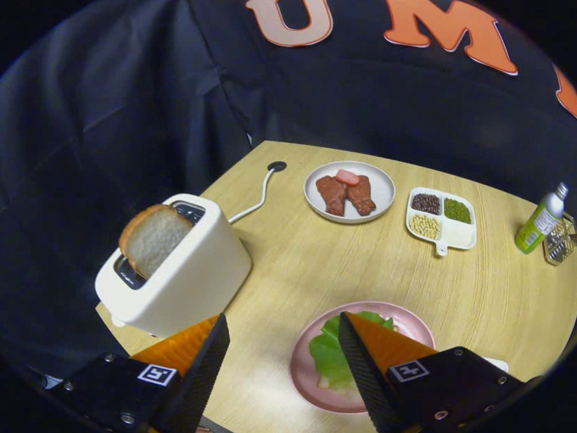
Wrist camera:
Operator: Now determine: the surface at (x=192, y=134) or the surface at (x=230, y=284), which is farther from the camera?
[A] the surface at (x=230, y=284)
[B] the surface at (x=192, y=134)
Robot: [B] the surface at (x=192, y=134)
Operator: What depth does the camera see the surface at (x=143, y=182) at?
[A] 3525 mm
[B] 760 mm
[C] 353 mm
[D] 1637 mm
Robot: [B] 760 mm
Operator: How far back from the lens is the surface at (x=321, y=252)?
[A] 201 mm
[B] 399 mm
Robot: [B] 399 mm
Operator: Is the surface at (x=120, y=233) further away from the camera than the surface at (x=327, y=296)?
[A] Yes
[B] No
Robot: [A] Yes
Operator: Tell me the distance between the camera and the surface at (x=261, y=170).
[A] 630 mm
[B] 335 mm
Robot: [A] 630 mm
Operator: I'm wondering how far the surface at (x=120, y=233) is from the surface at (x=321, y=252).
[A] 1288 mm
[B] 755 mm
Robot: [B] 755 mm
